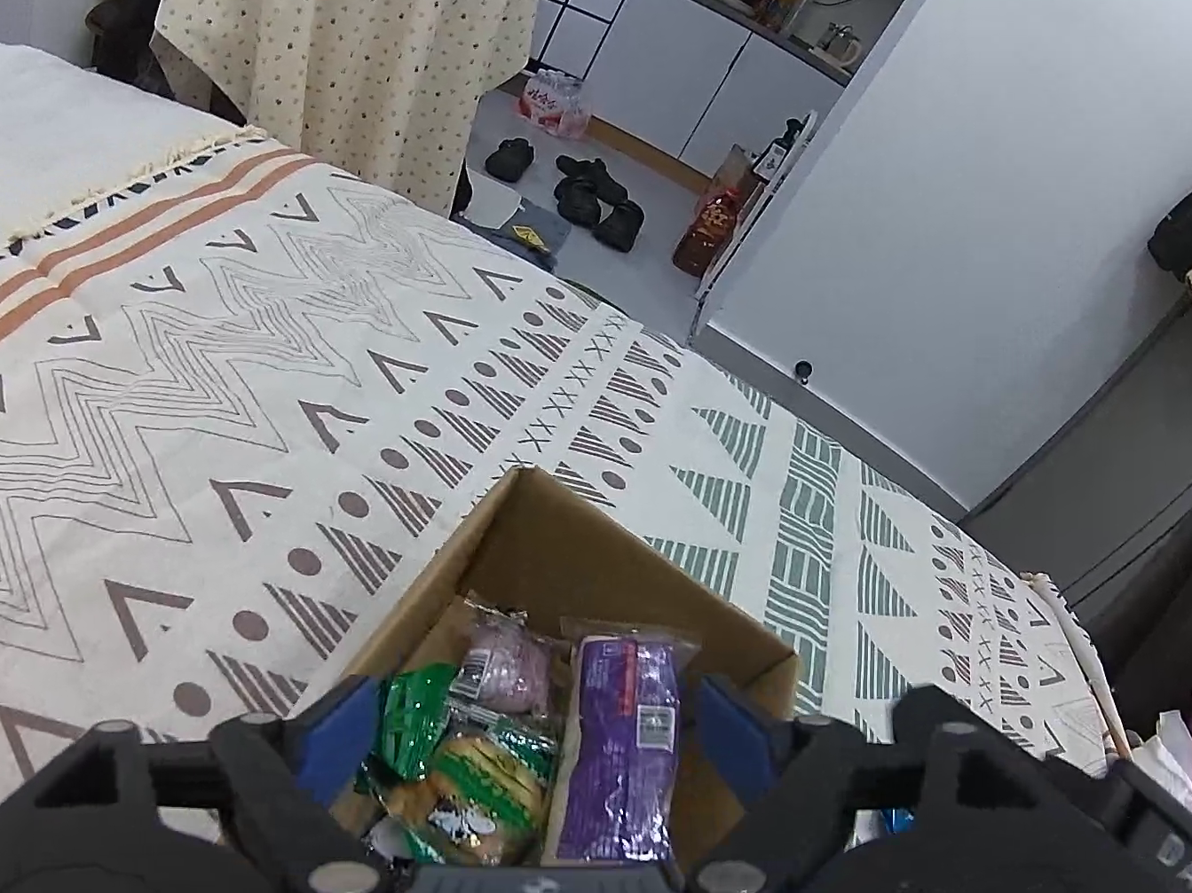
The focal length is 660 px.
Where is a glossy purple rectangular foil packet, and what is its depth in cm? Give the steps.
Position in the image: (620, 752)
Edges: (562, 745), (677, 754)
Apparent span = sqrt((677 - 562)^2 + (754 - 745)^2) = 115 px
Actual span: about 4.4 cm
Depth = focal length * actual span / apparent span = 660 * 4.4 / 115 = 25.3 cm
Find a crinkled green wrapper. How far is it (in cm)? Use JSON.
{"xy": [411, 718], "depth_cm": 24.0}
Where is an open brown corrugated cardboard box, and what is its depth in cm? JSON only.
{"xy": [546, 548], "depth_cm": 29.4}
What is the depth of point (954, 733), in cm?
8.4
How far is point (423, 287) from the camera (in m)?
0.512
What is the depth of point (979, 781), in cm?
7.6
